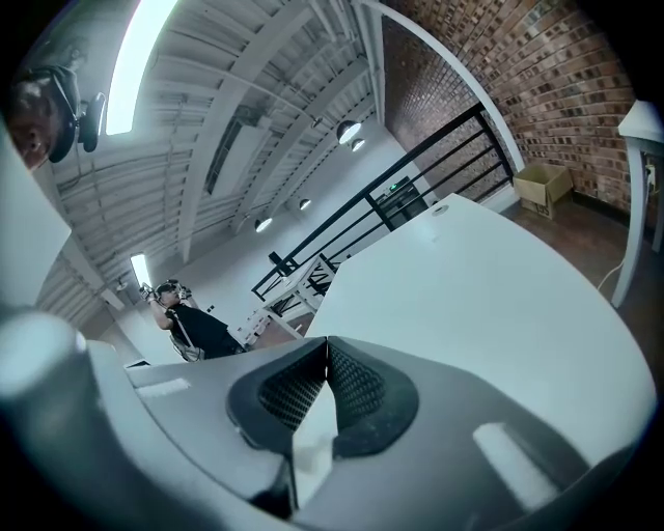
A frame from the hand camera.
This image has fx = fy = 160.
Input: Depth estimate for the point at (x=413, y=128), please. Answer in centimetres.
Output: 254.2 cm from the camera.
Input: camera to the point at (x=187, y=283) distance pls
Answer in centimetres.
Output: Maybe 298.7 cm.
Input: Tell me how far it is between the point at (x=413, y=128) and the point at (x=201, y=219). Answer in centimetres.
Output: Best guess: 503.8 cm.
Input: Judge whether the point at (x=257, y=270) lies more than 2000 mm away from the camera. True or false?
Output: true
